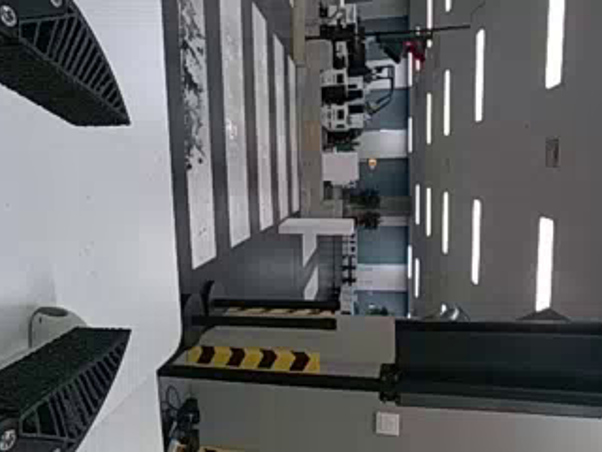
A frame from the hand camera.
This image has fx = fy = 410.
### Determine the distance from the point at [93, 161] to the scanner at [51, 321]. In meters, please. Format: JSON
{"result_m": 0.199}

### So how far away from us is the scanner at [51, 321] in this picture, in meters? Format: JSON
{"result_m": 0.356}

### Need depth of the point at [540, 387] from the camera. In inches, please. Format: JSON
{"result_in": 56.4}

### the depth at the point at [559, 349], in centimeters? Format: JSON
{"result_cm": 146.1}

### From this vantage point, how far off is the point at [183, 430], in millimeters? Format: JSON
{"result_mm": 2220}

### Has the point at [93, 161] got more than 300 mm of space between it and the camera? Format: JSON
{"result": true}

